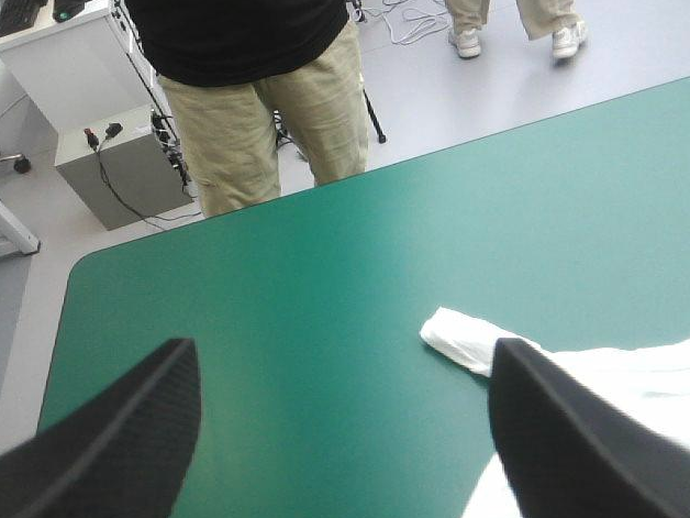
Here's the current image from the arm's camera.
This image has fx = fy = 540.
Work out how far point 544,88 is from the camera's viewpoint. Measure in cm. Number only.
194.6
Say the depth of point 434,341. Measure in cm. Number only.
52.8
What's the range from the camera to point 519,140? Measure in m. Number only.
0.688
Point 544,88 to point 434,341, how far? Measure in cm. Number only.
170.1
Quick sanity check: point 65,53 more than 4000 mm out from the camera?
No.
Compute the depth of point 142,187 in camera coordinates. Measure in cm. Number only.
201.2
